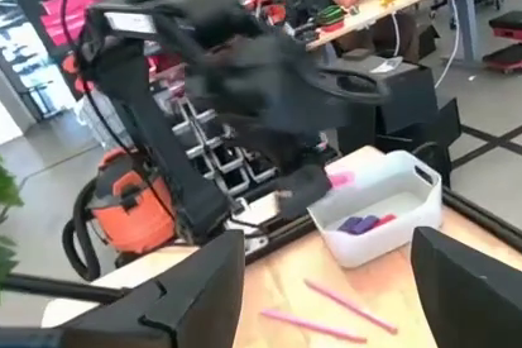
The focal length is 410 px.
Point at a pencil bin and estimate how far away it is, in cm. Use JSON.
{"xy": [393, 189], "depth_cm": 72.5}
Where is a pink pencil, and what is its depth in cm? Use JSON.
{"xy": [312, 285], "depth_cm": 61.5}
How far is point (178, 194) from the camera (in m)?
0.62
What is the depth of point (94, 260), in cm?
227.7
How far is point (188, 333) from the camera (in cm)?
6.3
